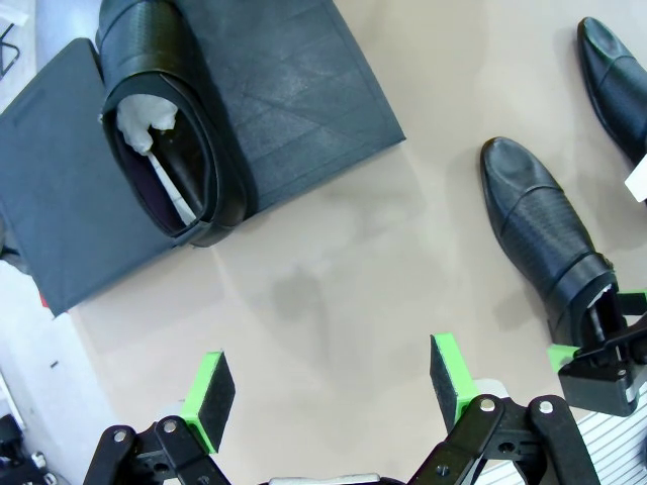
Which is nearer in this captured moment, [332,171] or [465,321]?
[332,171]

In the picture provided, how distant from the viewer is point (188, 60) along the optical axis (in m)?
0.238

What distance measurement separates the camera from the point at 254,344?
0.386 m

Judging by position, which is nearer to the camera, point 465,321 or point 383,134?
point 383,134

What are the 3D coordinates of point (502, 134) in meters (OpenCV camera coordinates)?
(0.185, -0.120, 0.344)

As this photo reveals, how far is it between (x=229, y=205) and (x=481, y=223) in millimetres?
247

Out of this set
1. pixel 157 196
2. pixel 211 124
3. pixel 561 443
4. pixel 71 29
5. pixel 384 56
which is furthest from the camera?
pixel 71 29

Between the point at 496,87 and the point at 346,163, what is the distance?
199mm

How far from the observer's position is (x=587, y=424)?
360 mm

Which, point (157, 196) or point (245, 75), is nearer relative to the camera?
point (157, 196)

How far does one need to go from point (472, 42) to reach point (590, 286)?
11.07 inches

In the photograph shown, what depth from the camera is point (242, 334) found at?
387mm

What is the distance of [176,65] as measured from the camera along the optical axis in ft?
0.707

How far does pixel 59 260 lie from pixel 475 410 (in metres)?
0.417

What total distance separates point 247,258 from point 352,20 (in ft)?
0.945

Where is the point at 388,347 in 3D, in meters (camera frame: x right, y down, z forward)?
(0.064, 0.102, 0.369)

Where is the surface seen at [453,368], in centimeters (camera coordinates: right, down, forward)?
(4.1, 3.9, 11.0)

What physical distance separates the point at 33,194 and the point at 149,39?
23.9cm

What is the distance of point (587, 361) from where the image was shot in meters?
0.209

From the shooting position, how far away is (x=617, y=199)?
32.9 centimetres

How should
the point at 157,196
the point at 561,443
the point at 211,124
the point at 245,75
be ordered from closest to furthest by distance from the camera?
the point at 561,443 → the point at 211,124 → the point at 157,196 → the point at 245,75

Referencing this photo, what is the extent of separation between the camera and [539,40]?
0.330m

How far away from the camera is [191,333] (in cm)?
39.4
